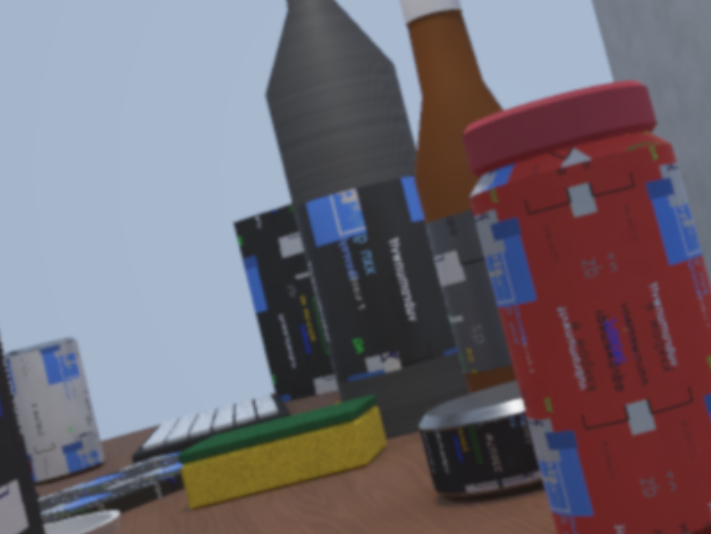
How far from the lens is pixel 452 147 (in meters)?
0.587

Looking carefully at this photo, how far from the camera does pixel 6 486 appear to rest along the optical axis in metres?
0.380

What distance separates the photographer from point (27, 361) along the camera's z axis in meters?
1.148

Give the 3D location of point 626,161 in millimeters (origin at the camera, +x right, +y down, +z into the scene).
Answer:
(73, -28, 331)

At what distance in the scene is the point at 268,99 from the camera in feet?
2.651

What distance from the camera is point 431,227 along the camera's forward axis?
60.1cm

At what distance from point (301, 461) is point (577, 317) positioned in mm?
373

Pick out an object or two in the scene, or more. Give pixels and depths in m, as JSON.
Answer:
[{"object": "can", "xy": [56, 409], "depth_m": 1.148}, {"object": "bottle", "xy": [359, 208], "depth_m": 0.776}, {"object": "keyboard", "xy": [202, 433], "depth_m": 1.053}]

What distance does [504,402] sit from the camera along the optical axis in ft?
1.572

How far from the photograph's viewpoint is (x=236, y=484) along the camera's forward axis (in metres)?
0.690

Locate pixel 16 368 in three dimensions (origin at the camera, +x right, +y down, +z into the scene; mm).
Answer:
(-298, 89, 1151)

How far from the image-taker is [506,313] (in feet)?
1.151
